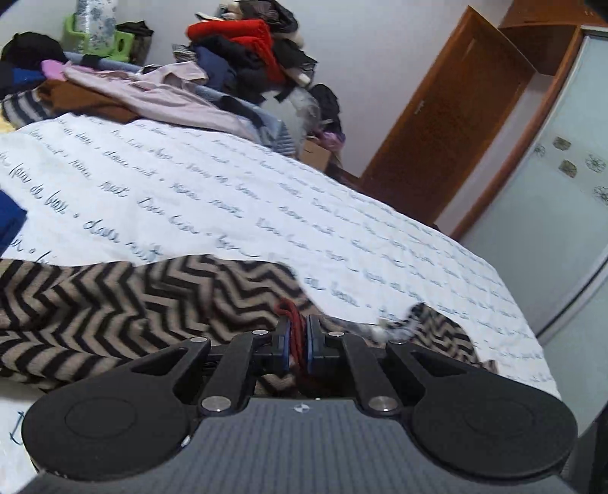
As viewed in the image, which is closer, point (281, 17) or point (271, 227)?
point (271, 227)

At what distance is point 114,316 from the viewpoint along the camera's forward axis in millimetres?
177

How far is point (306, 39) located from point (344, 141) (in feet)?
3.03

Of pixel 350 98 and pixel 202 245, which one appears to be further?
pixel 350 98

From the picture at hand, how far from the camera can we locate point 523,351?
1.531 feet

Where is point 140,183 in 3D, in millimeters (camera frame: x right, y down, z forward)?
(-211, -94, 321)

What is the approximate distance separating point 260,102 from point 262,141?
1.02 metres

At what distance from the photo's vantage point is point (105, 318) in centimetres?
17.3

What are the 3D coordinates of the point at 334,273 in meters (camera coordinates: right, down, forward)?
(0.044, 0.024, 0.374)

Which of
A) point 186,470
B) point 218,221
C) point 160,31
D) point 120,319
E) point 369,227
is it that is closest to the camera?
point 186,470

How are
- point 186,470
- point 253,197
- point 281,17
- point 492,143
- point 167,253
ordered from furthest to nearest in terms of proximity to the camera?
point 492,143 → point 281,17 → point 253,197 → point 167,253 → point 186,470

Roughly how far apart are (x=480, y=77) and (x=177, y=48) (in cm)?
240.7

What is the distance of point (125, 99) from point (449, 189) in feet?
8.86

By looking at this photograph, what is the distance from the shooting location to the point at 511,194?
1.20m

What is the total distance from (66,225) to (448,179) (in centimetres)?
278.1

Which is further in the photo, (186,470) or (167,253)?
(167,253)

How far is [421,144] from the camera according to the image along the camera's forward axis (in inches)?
86.22

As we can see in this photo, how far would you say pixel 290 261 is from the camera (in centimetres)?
35.0

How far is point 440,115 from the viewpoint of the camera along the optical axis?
201.9 centimetres

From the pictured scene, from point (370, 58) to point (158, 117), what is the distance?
207.3 centimetres

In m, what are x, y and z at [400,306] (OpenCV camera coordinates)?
(0.142, 0.074, 0.384)

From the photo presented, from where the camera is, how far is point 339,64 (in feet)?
6.19

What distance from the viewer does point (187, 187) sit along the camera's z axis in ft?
1.19
